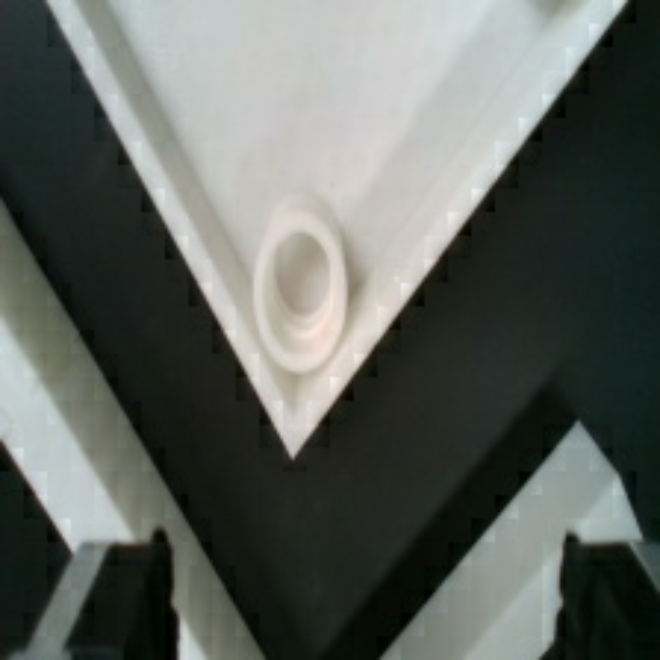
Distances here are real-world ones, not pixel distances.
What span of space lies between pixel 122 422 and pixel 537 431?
17.3 cm

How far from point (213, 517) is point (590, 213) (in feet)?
0.562

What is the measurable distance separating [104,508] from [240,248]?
0.237 ft

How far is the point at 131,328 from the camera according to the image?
18.7cm

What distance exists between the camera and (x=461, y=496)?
205 millimetres

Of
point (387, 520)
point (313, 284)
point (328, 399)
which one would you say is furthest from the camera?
point (387, 520)

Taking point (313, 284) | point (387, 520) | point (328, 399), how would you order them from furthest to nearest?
point (387, 520), point (313, 284), point (328, 399)

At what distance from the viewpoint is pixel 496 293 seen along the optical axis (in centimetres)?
19.1

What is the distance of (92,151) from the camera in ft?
0.576

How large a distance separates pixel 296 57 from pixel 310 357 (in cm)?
6.2

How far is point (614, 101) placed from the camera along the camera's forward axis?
18.0 cm

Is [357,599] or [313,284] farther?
[357,599]

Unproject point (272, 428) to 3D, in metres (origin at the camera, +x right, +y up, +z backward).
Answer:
(-0.026, -0.025, -0.196)

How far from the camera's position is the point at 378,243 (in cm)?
18.2

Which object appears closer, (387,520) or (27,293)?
(27,293)

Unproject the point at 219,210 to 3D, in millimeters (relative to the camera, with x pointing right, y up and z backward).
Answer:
(-44, 25, -178)

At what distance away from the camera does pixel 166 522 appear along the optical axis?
0.187 meters

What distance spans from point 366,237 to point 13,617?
0.185m

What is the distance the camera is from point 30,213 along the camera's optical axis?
0.584ft

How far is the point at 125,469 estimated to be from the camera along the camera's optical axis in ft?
0.580

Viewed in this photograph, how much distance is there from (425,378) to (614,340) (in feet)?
0.261

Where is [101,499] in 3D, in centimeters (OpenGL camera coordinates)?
(-8.4, -3.5, -16.8)

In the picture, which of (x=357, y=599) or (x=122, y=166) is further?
(x=357, y=599)
